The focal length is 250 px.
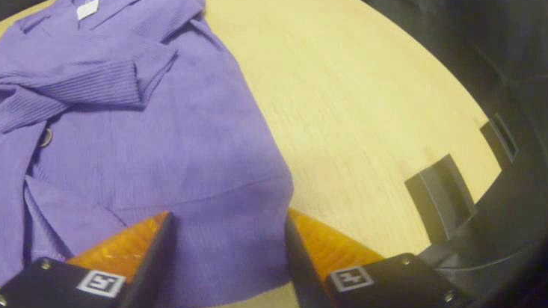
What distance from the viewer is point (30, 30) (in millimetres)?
202

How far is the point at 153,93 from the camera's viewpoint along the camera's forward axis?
0.558ft

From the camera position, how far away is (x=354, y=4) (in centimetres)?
33.8

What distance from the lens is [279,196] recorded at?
0.15 meters

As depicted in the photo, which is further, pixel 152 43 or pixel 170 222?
pixel 152 43

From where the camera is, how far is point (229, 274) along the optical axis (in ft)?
0.39

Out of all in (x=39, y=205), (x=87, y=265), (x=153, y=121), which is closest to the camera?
(x=87, y=265)

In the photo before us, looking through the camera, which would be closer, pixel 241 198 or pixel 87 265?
pixel 87 265

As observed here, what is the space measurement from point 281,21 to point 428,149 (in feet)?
0.80

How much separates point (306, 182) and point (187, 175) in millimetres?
78

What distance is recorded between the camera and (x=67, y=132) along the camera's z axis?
133mm

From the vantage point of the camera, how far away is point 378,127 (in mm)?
197

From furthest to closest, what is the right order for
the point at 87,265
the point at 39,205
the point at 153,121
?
the point at 153,121 → the point at 39,205 → the point at 87,265

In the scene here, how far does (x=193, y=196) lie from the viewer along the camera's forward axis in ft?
0.45

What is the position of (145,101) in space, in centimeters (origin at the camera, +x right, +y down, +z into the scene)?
(-9.9, -4.5, 16.2)

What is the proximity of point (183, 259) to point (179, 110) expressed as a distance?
0.12 meters

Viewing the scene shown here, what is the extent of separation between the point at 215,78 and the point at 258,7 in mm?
190

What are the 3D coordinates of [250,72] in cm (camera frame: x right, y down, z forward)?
(-2.0, -8.5, 21.0)

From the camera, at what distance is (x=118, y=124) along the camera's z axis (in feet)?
0.49

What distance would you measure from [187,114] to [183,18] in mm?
156

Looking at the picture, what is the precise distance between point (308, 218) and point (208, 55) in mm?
186

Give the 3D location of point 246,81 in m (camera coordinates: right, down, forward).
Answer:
(-0.023, -0.072, 0.203)

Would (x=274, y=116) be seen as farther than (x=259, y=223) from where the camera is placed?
Yes
